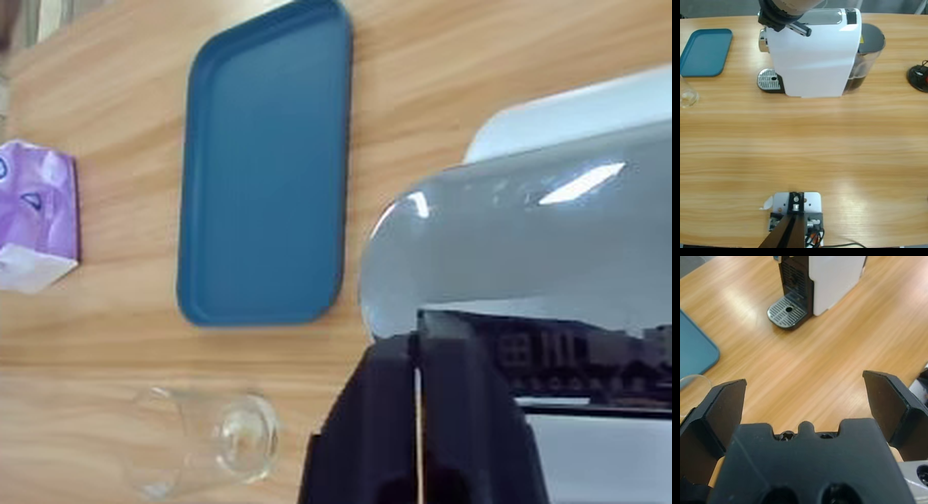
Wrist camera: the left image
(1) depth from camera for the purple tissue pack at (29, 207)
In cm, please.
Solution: The purple tissue pack at (29, 207) has a depth from the camera of 63.5 cm.
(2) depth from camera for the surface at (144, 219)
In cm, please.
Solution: The surface at (144, 219) has a depth from the camera of 58.8 cm.
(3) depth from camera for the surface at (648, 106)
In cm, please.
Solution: The surface at (648, 106) has a depth from the camera of 10.8 cm.
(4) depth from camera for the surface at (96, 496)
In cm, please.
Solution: The surface at (96, 496) has a depth from the camera of 56.2 cm.
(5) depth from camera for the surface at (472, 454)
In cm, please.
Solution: The surface at (472, 454) has a depth from the camera of 7.8 cm.
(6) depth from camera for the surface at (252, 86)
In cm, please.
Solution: The surface at (252, 86) has a depth from the camera of 52.3 cm.
